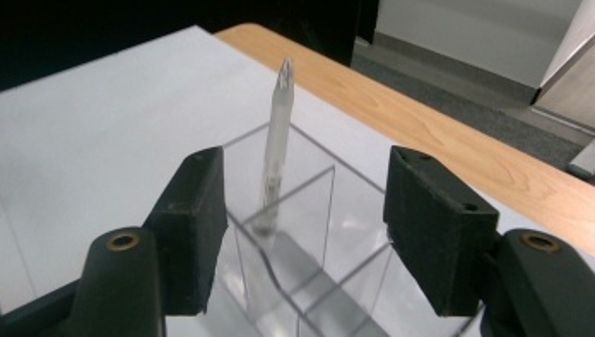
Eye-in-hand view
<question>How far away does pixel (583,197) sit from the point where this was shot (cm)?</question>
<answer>32.8 cm</answer>
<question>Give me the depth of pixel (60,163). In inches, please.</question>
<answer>12.6 in</answer>
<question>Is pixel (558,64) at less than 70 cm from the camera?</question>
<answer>No</answer>
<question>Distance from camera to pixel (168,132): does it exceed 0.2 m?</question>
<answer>Yes</answer>
